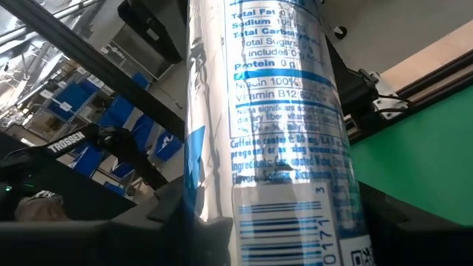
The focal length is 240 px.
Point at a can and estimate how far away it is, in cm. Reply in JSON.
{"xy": [270, 179], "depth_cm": 6.4}
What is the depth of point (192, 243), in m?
0.065
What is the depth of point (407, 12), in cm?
200.8
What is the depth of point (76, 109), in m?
3.169
